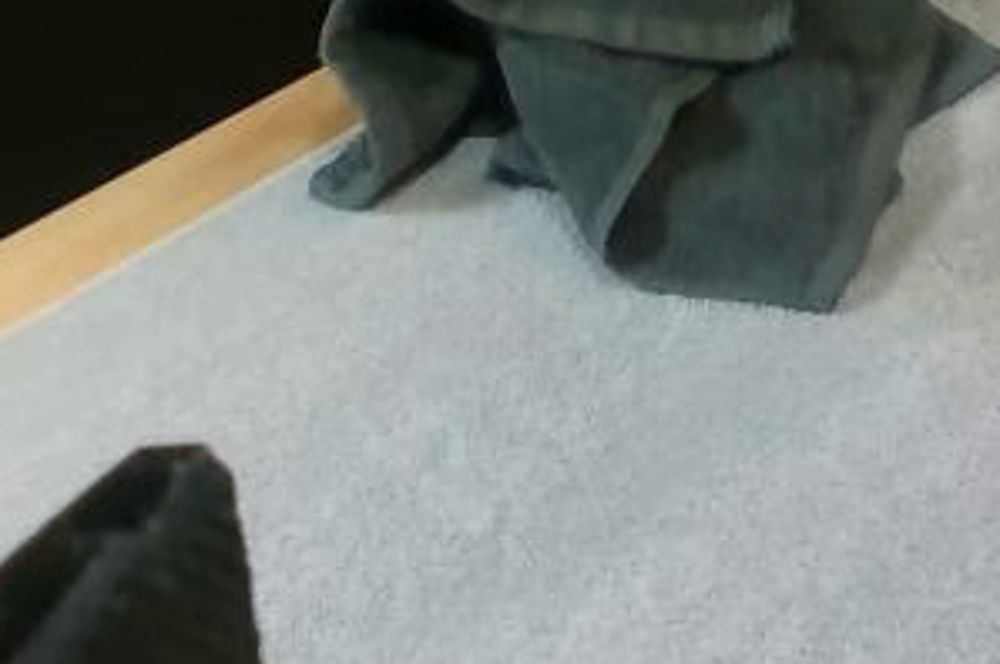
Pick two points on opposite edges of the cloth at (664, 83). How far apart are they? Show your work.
Real size ≈ 21.7 cm
Endpoints: (322, 38), (921, 117)
Size in the image = √((921 - 322)² + (117 - 38)²) = 604 px
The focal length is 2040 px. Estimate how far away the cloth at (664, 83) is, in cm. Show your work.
Distance from the camera = focal length · real size / size in the image = 2040 · 21.7 / 604 = 73.3 cm
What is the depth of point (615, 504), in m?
0.595
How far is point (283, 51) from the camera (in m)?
1.429
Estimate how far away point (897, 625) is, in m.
0.545
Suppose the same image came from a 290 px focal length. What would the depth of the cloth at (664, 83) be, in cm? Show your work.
Distance from the camera = focal length · real size / size in the image = 290 · 21.7 / 604 = 10.4 cm
